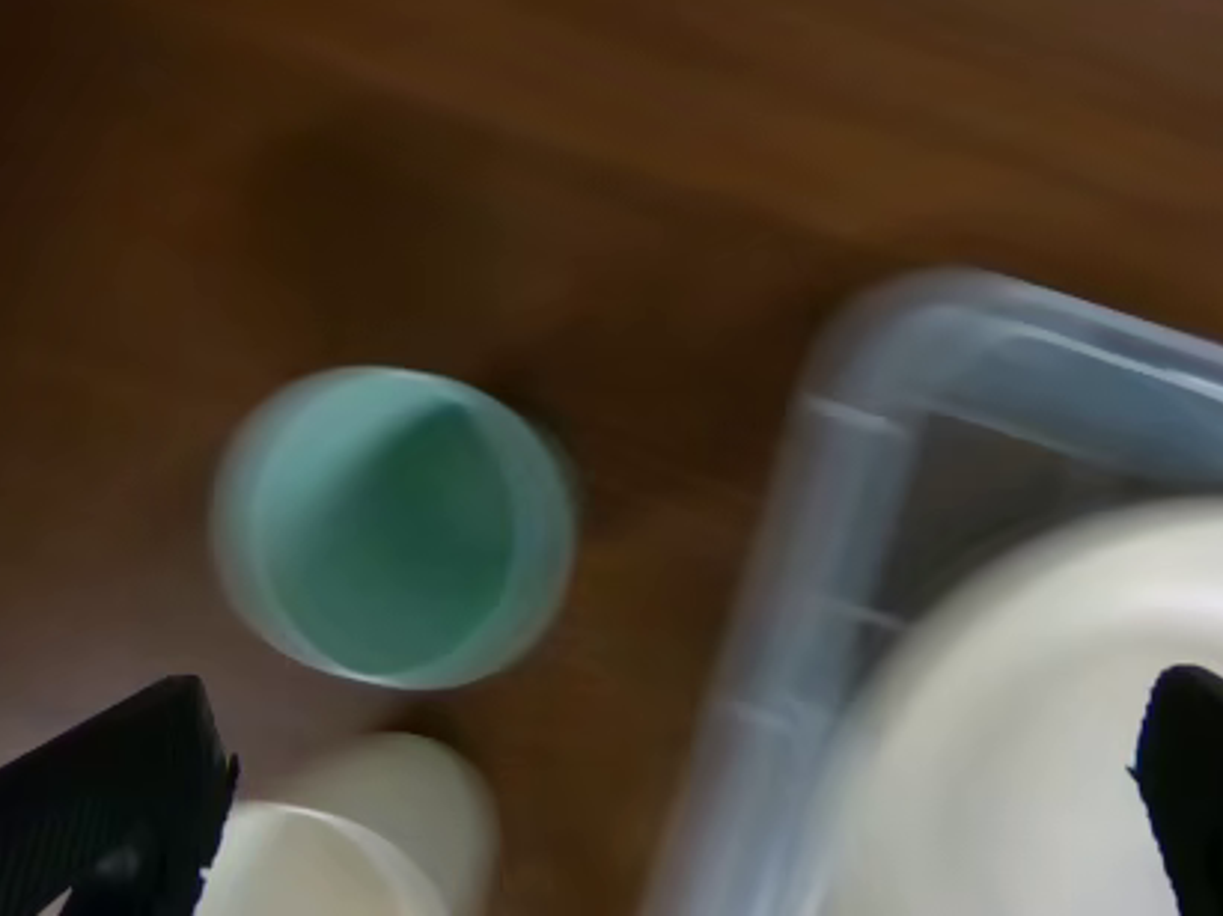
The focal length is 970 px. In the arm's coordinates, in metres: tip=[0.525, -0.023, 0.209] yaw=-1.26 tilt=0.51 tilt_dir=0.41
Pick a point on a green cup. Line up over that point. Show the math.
Green cup: pixel (397, 515)
Where the gripper would land: (726, 523)
Error right in the picture ≈ -0.101 m
Error up in the picture ≈ 0.002 m
Picture right, in the arm's axes = (cos(yaw), sin(yaw)) = (cos(-1.26), sin(-1.26)) = (0.306, -0.952)
Picture up, in the arm's axes = (-sin(yaw), cos(yaw)) = (0.952, 0.306)
Move = error right * picture right + error up * picture up = -0.101 * (0.306, -0.952) + 0.002 * (0.952, 0.306) = (-0.029, 0.097) m
New position = tip + move = (0.525, -0.023) + (-0.029, 0.097) = (0.496, 0.074) m
Distance to move = sqrt((-0.029)^2 + 0.097^2) = 0.101 m
Lined up before the move (within 0.02 m)? 0.101 >= 0.02, so no
